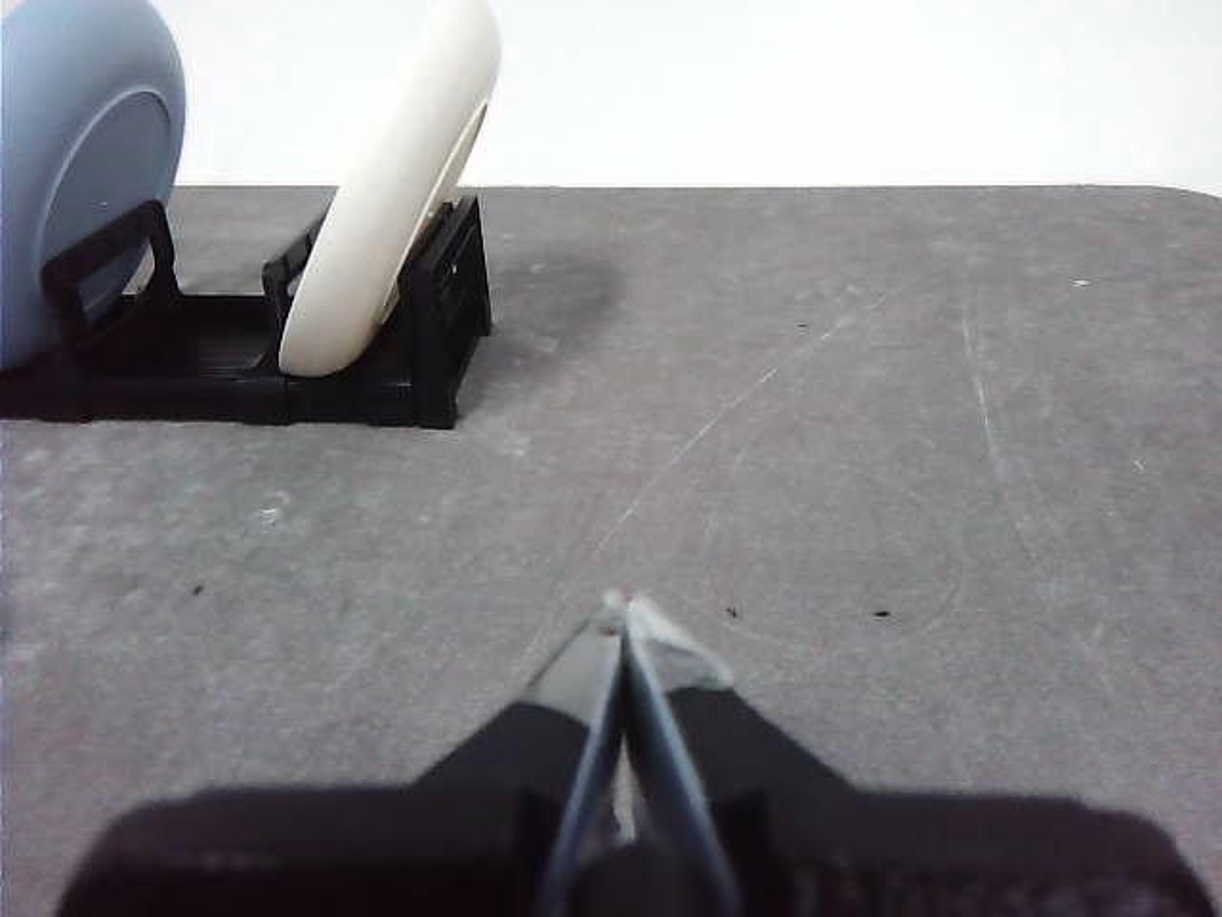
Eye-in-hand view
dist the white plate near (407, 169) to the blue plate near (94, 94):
6.0 inches
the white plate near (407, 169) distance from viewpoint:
12.8 inches
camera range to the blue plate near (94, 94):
14.3 inches
